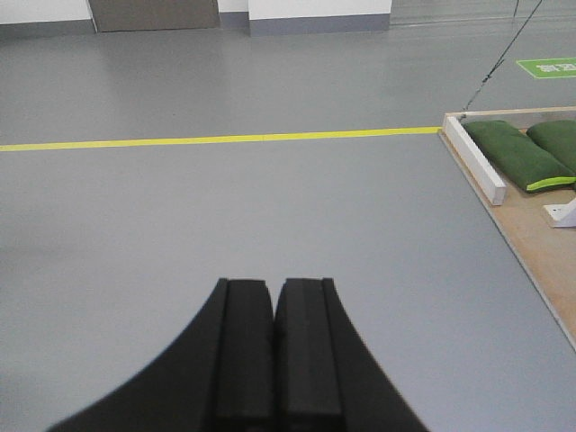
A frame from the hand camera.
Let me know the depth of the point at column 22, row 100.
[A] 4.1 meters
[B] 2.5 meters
B
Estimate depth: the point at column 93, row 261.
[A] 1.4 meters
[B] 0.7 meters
A
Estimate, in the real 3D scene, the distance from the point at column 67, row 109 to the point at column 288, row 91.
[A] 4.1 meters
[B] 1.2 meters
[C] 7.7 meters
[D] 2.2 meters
B
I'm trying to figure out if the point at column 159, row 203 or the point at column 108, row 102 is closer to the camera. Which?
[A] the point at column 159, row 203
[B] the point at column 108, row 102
A
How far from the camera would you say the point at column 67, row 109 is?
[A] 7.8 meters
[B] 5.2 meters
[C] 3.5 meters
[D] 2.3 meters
D
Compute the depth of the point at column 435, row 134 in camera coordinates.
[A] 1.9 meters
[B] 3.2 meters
A
